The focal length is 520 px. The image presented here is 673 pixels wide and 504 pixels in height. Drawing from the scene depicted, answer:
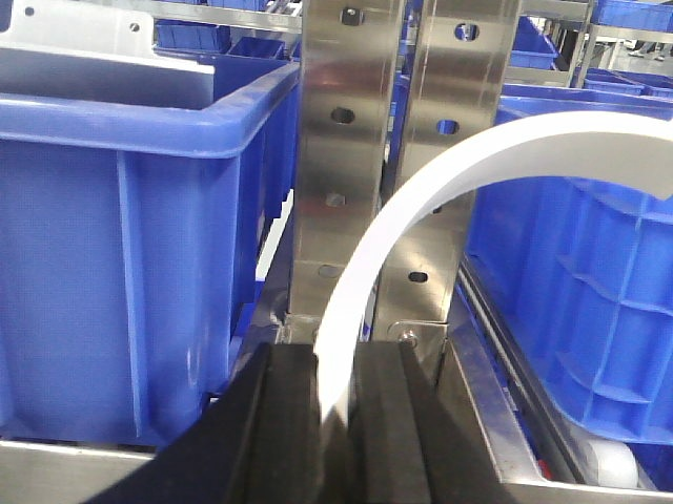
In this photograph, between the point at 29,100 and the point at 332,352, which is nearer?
the point at 332,352

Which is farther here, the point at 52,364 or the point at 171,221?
the point at 52,364

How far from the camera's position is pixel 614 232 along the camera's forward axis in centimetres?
29.4

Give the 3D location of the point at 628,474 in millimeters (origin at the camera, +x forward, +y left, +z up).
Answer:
(303, -176, -142)

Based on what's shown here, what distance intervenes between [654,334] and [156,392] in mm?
269

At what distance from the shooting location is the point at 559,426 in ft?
1.088

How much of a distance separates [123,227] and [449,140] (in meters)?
0.175

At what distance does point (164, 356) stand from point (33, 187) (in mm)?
99

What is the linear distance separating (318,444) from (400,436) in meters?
0.013

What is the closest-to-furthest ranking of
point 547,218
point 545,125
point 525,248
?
point 545,125
point 547,218
point 525,248

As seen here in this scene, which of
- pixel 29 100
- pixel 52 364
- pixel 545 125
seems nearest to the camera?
pixel 545 125

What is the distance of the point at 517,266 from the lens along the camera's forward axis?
1.405ft

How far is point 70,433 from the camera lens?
0.274 m

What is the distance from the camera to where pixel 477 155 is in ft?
0.443

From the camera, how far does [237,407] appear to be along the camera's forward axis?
8.6 centimetres

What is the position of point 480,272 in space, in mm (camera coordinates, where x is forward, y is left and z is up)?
(514, -153, -43)

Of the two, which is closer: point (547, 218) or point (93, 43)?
point (93, 43)

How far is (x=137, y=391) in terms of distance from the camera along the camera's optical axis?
25.7cm

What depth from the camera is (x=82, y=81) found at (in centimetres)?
23.1

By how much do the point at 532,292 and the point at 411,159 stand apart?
17.0cm

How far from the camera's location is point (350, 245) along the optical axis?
1.038 ft

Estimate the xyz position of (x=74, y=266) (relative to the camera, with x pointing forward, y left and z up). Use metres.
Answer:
(0.235, 0.111, -0.017)

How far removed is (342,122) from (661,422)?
255 millimetres
